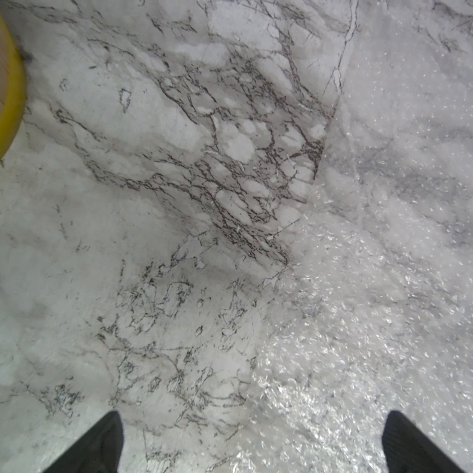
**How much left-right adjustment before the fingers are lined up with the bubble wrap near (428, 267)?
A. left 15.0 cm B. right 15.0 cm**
B.

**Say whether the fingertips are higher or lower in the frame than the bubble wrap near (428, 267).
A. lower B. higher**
A.

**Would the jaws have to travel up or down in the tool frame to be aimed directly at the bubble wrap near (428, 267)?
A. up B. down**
B.

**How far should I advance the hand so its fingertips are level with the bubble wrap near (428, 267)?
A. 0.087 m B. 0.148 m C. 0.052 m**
B.

